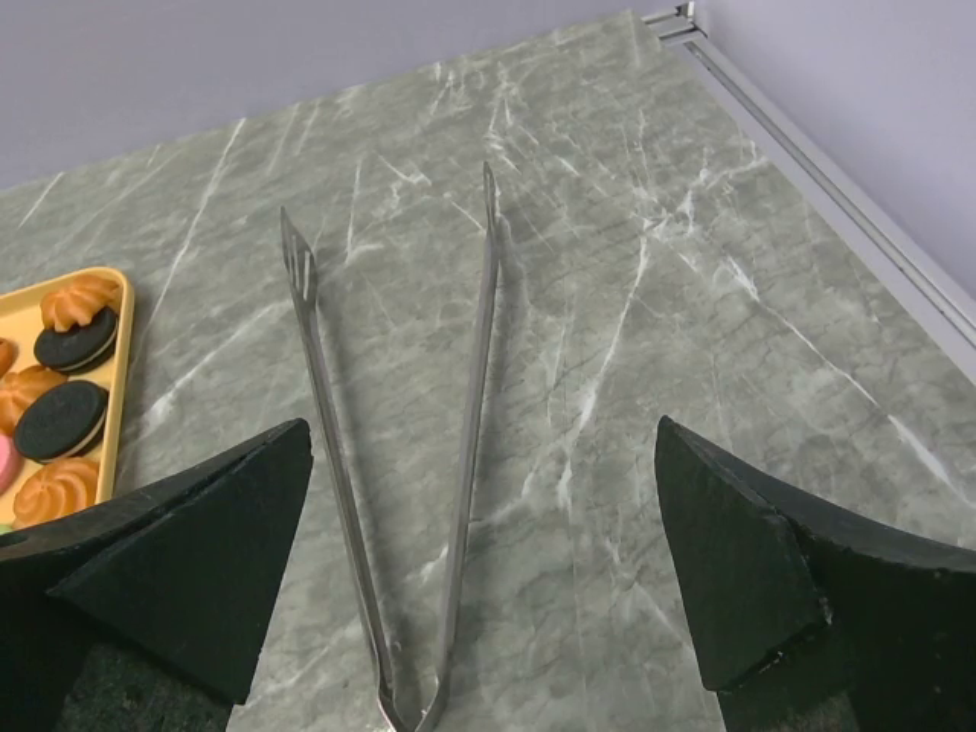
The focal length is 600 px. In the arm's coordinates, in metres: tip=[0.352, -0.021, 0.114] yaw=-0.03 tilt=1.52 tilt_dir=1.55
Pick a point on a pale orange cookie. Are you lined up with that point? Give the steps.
Pale orange cookie: at (22, 388)
Spot straight below the gripper: (535, 573)
Offset right in the image ≈ -0.270 m
Offset up in the image ≈ 0.102 m
Image right, in the arm's axes = (cos(yaw), sin(yaw)) = (cos(-0.03), sin(-0.03)) = (1.000, -0.030)
Image up, in the arm's axes = (-sin(yaw), cos(yaw)) = (0.030, 1.000)
Move = offset right * image right + offset up * image up = -0.270 * (1.000, -0.030) + 0.102 * (0.030, 1.000) = (-0.267, 0.110) m
New position = tip + move = (0.352, -0.021) + (-0.267, 0.110) = (0.085, 0.089) m
Length of the move = sqrt((-0.267)^2 + 0.110^2) = 0.289 m
Lined up (within 0.02 m)? 0.289 >= 0.02, so no
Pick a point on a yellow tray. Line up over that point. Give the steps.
Yellow tray: at (22, 327)
Spot straight below the gripper: (535, 573)
Offset right in the image ≈ -0.309 m
Offset up in the image ≈ 0.156 m
Image right, in the arm's axes = (cos(yaw), sin(yaw)) = (cos(-0.03), sin(-0.03)) = (1.000, -0.030)
Image up, in the arm's axes = (-sin(yaw), cos(yaw)) = (0.030, 1.000)
Move = offset right * image right + offset up * image up = -0.309 * (1.000, -0.030) + 0.156 * (0.030, 1.000) = (-0.304, 0.165) m
New position = tip + move = (0.352, -0.021) + (-0.304, 0.165) = (0.048, 0.144) m
Length of the move = sqrt((-0.304)^2 + 0.165^2) = 0.346 m
Lined up already (within 0.02 m)? 0.346 >= 0.02, so no
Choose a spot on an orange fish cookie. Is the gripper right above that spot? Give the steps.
Orange fish cookie: at (69, 305)
Spot straight below the gripper: (535, 573)
Offset right in the image ≈ -0.256 m
Offset up in the image ≈ 0.148 m
Image right, in the arm's axes = (cos(yaw), sin(yaw)) = (cos(-0.03), sin(-0.03)) = (1.000, -0.030)
Image up, in the arm's axes = (-sin(yaw), cos(yaw)) = (0.030, 1.000)
Move = offset right * image right + offset up * image up = -0.256 * (1.000, -0.030) + 0.148 * (0.030, 1.000) = (-0.252, 0.156) m
New position = tip + move = (0.352, -0.021) + (-0.252, 0.156) = (0.100, 0.135) m
Length of the move = sqrt((-0.252)^2 + 0.156^2) = 0.296 m
Lined up (within 0.02 m)? 0.296 >= 0.02, so no
